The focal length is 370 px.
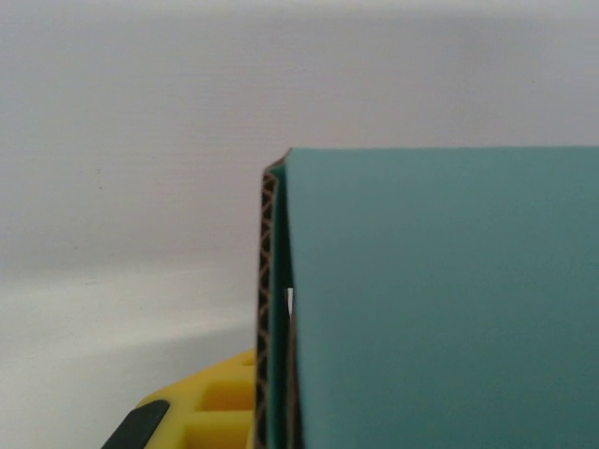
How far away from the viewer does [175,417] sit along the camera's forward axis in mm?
65

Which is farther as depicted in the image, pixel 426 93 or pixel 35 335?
pixel 426 93

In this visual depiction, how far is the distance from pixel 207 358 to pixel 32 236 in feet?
0.327

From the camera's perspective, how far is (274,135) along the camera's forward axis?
8.15 inches

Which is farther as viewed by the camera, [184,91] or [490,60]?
[490,60]

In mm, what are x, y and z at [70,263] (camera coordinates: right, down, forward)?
(-105, 18, 170)

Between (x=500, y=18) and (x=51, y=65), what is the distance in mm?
296

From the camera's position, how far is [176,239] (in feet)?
0.606

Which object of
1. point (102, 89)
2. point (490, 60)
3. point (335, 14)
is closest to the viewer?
point (102, 89)

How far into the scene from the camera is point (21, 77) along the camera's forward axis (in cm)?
17.3

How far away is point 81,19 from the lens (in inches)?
7.27

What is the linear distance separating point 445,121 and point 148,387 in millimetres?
235

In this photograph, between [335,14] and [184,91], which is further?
[335,14]

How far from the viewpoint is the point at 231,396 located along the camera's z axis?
0.243 feet

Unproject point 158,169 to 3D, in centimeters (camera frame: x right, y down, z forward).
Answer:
(-7.0, -2.8, 18.7)

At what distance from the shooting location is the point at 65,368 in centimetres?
16.4

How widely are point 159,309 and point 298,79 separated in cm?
14.8

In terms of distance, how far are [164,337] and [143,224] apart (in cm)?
5.6

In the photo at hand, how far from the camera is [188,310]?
0.182 m

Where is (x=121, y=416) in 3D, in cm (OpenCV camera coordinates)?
(-8.1, 8.8, 16.7)

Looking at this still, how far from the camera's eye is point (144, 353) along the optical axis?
17.4cm

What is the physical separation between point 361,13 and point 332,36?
2.9 centimetres

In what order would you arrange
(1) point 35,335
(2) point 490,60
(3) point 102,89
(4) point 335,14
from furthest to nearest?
(2) point 490,60
(4) point 335,14
(3) point 102,89
(1) point 35,335
